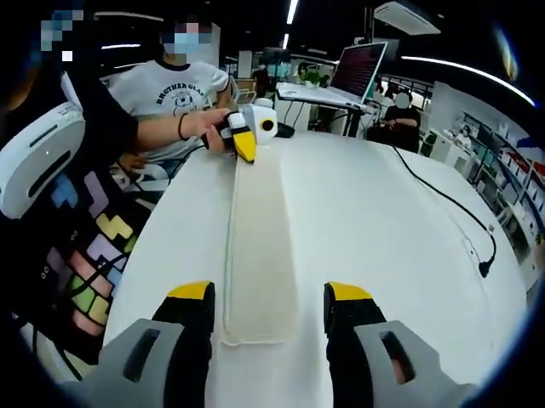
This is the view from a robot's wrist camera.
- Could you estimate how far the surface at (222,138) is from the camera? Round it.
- ~28 cm
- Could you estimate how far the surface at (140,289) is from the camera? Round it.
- ~13 cm
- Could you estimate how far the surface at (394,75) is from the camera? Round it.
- ~333 cm
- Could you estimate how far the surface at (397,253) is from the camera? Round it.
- ~19 cm
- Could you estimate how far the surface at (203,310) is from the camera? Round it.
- ~8 cm
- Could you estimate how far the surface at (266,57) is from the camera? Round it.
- ~282 cm
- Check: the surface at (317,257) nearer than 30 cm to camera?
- yes
